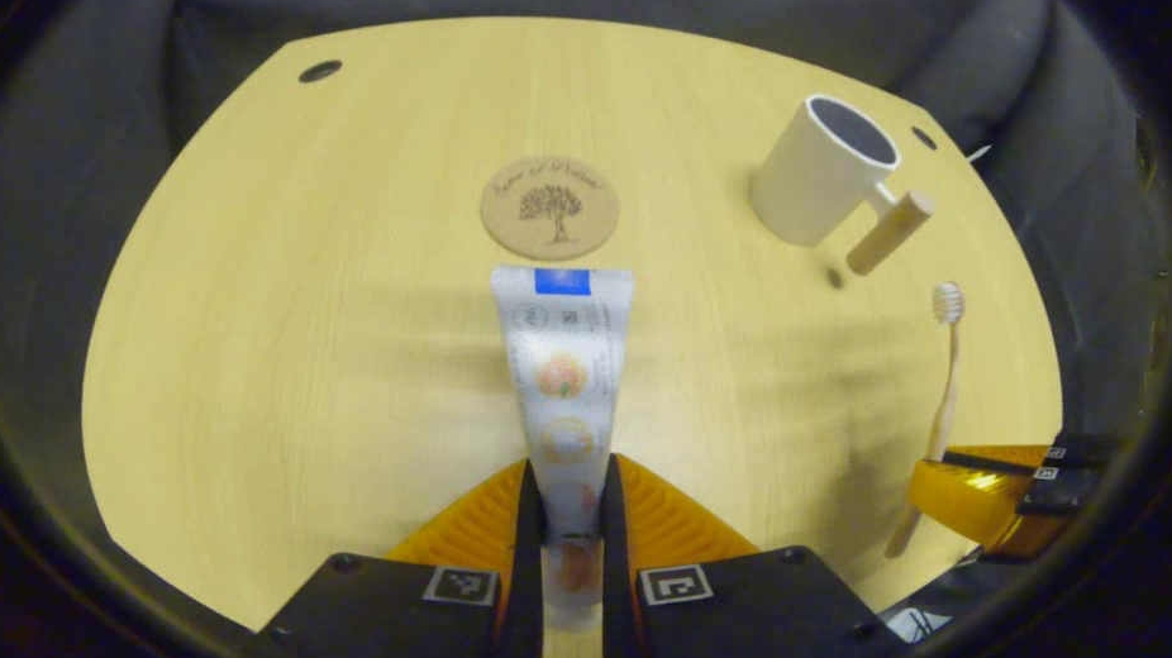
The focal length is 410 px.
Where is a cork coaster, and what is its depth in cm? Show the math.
Location: (573, 215)
Edge pixels: (481, 208), (618, 208)
Span in pixels = 618 - 481 = 137 px
Real span: about 9.7 cm
Depth = focal length * real span / span in pixels = 410 * 9.7 / 137 = 29.0 cm
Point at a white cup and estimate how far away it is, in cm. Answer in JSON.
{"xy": [832, 161], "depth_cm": 22.1}
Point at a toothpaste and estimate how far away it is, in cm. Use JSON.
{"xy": [562, 306], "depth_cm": 9.7}
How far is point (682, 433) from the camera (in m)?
0.210
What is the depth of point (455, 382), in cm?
21.3
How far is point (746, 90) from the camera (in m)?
0.422
